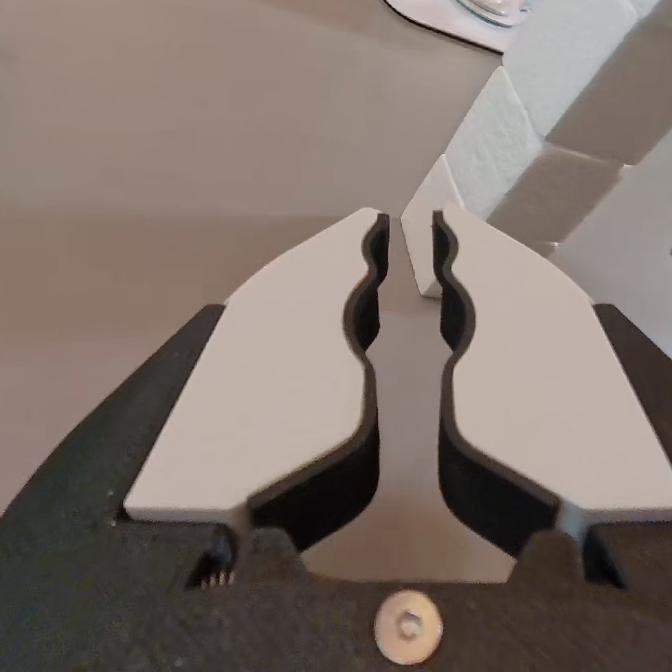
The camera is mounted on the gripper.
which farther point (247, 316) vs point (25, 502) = point (247, 316)
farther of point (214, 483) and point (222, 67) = point (222, 67)
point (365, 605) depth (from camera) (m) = 0.056
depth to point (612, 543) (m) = 0.061
